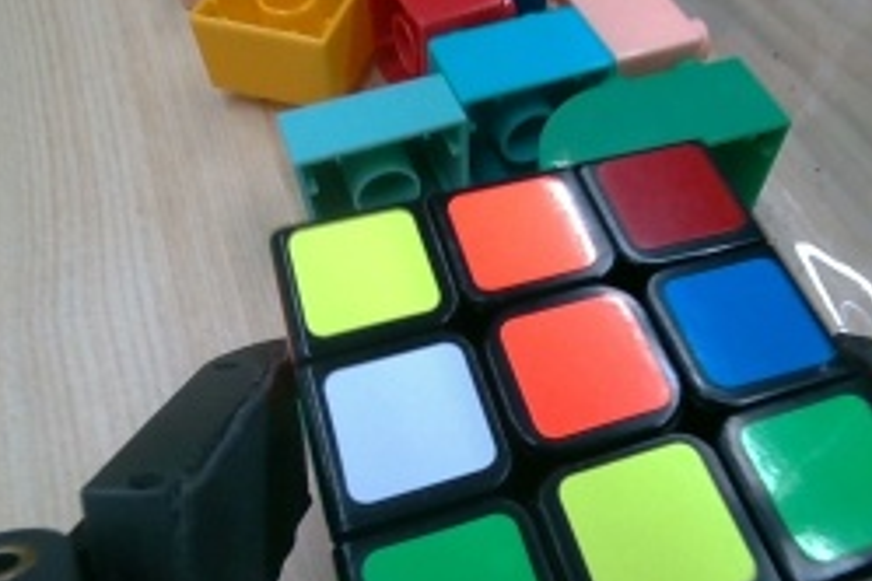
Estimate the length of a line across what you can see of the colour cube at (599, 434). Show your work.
Real size ~ 5.2 cm
Edges: (324, 497), (853, 376)
Apparent size = sqrt((853 - 324)**2 + (497 - 376)**2) = 543 px
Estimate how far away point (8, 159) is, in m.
0.170
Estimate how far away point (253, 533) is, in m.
0.075
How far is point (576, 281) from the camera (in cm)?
7.9
